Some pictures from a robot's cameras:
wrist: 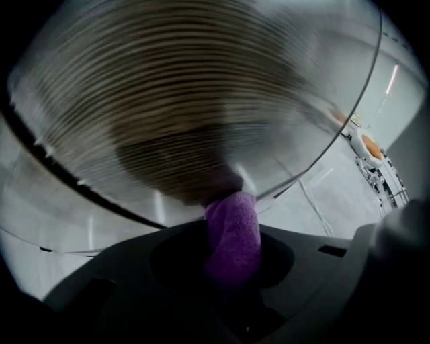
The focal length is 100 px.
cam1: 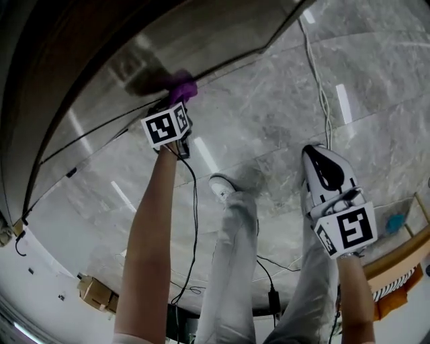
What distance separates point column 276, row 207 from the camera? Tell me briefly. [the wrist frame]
Estimated at 39.6 cm.

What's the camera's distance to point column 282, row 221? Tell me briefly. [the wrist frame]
Looks like 36.1 cm.

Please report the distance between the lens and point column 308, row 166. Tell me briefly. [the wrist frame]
About 19.2 cm.

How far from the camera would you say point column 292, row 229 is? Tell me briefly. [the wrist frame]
33.9 cm from the camera.

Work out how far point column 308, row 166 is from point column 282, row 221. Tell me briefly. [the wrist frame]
Around 28.6 cm, point to point.

